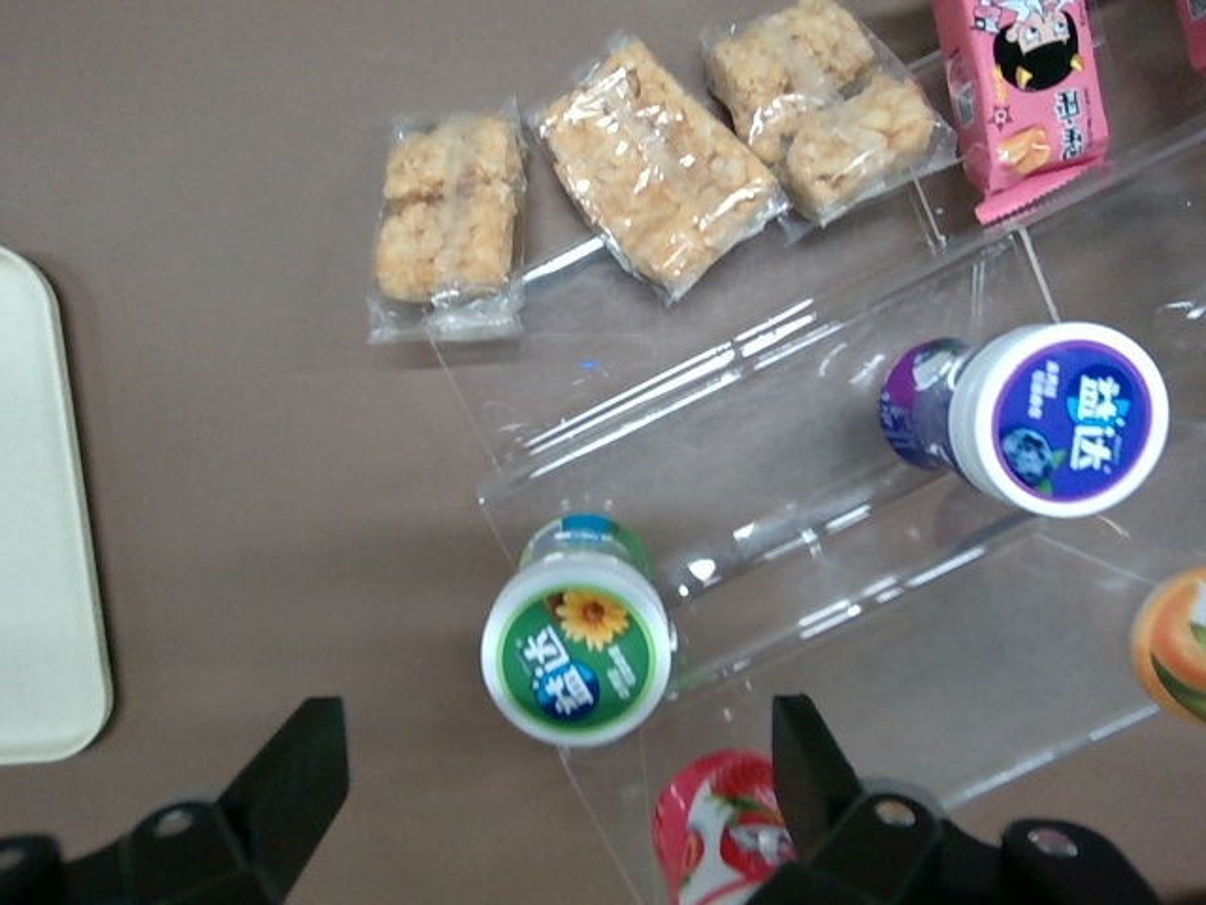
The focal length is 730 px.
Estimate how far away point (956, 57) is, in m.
0.302
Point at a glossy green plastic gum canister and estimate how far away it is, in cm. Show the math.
Location: (577, 651)
Endpoints: (504, 589), (666, 685)
Apparent size = √((666 − 504)² + (685 − 589)²) = 188 px
True size ≈ 5.4 cm
Depth = focal length × true size / apparent size = 730 × 5.4 / 188 = 21.0 cm
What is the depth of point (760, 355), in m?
0.364
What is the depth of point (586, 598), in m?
0.204
